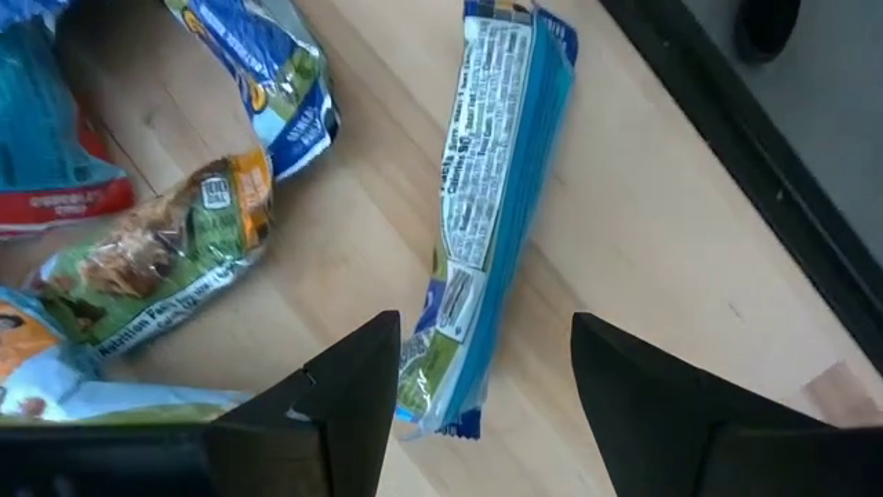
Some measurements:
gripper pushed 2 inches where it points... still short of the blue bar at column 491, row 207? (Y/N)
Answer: N.
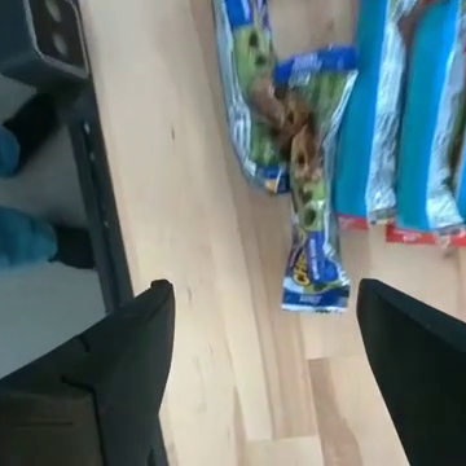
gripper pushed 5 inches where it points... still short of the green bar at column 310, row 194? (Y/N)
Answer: N.
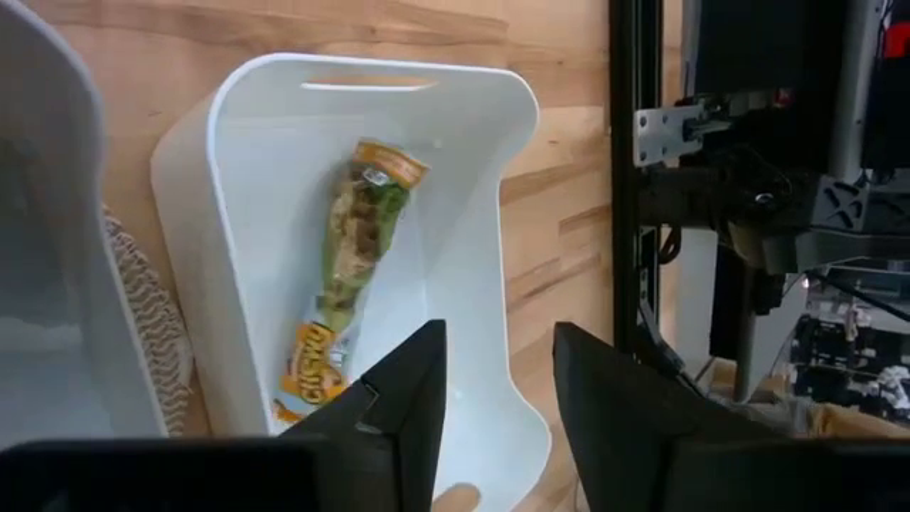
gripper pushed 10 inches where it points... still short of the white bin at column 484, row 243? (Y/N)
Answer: N.
